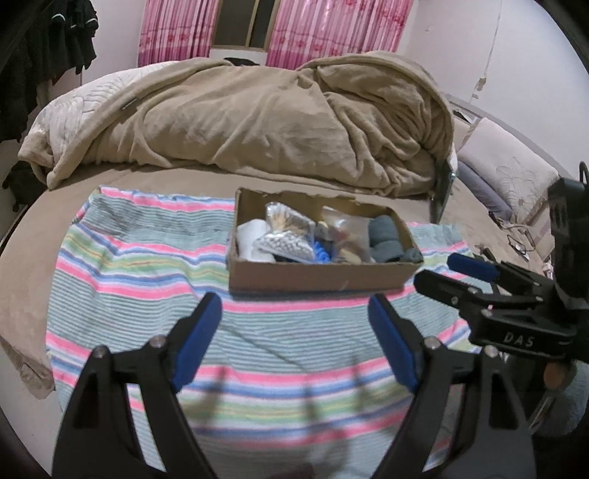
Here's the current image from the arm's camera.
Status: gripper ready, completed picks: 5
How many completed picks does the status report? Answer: 5 picks
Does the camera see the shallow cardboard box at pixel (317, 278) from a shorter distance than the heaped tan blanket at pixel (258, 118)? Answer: Yes.
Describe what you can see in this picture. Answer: An open cardboard box of assorted items sits on a striped cloth on a bed, with a bunched-up tan blanket behind it and black gripper parts in the foreground.
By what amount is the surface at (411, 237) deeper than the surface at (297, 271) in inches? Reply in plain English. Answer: It's 2.7 inches deeper.
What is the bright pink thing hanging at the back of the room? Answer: It is a pair of pink curtains at the window.
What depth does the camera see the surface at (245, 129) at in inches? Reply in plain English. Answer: Looks like 16.8 inches.
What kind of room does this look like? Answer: It looks like a bedroom, with a bed and pink curtains at the window.
